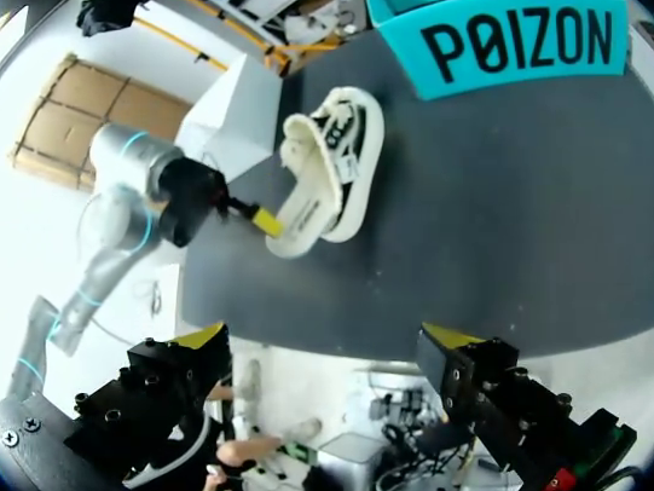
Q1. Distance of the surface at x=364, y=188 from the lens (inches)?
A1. About 13.7 inches

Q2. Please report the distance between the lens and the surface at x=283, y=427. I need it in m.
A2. About 1.267 metres

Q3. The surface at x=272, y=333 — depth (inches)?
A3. About 16.7 inches

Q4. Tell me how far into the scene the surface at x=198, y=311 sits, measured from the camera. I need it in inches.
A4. About 24.2 inches

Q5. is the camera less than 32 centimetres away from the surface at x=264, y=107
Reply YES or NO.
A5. NO

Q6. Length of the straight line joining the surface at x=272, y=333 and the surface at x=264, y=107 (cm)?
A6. About 50.8 centimetres

